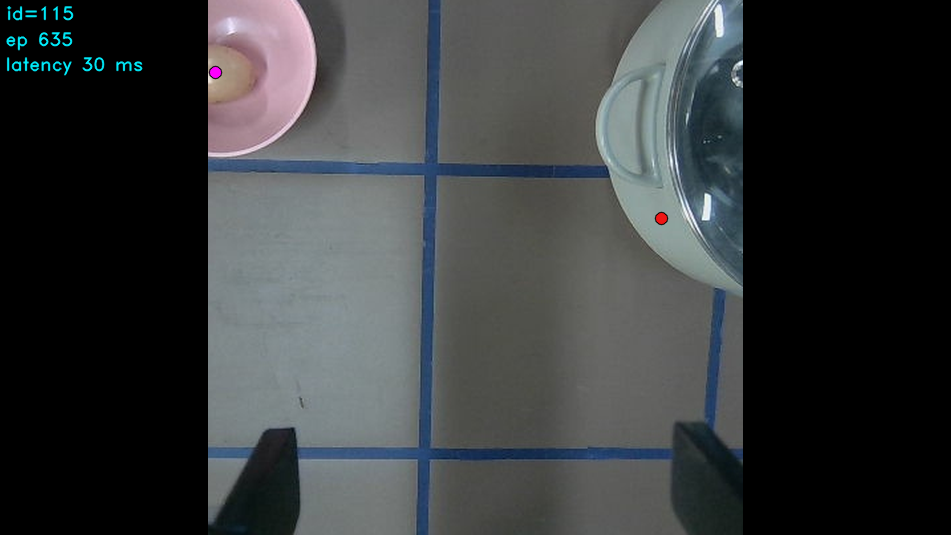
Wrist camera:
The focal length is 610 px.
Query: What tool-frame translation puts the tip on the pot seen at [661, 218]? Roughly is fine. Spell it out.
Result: one hundred thirty-five millimetres to the right / thirty-three millimetres up / two hundred thirty-eight millimetres forward
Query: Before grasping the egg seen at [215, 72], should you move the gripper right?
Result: no
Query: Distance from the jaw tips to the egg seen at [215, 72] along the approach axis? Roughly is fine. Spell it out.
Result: two hundred ninety-five millimetres
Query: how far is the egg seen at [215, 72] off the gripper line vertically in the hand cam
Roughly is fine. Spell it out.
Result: one hundred thirty-three millimetres up
